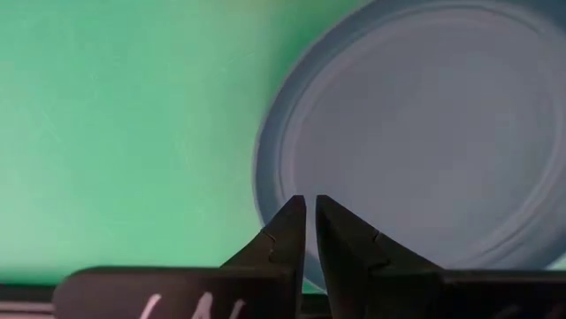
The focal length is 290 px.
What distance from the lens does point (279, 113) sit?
0.536 feet

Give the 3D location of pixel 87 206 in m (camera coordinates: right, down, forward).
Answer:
(-0.134, 0.030, 0.192)

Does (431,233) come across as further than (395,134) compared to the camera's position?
Yes

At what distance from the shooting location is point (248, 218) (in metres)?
0.196

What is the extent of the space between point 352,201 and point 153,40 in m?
0.148

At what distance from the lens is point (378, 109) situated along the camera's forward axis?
16.1cm

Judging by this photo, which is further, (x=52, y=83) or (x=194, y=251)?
(x=194, y=251)

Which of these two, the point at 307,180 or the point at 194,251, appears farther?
the point at 194,251

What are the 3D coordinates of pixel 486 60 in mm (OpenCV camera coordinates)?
(107, -54, 150)

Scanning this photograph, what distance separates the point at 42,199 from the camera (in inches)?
7.50

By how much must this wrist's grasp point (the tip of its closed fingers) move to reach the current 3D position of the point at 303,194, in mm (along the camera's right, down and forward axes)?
(2, 1, 71)

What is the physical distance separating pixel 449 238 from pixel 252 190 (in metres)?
0.138

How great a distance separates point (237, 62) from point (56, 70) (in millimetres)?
101

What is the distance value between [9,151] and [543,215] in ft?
1.132

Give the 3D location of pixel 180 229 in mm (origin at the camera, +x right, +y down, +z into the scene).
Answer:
(-73, 47, 200)

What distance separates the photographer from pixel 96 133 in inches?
6.75

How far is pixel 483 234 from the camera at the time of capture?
193mm

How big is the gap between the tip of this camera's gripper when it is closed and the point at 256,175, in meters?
0.076

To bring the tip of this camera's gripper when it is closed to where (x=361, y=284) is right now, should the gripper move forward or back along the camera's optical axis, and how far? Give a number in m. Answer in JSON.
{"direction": "back", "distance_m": 0.045}

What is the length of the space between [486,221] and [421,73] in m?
0.114

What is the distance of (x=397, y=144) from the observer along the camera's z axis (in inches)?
6.66

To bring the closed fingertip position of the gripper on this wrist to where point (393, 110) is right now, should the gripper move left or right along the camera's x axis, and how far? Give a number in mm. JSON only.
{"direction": "right", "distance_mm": 51}

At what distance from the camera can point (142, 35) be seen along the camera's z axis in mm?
150

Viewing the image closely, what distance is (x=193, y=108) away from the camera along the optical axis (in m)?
0.165

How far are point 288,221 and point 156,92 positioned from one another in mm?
123
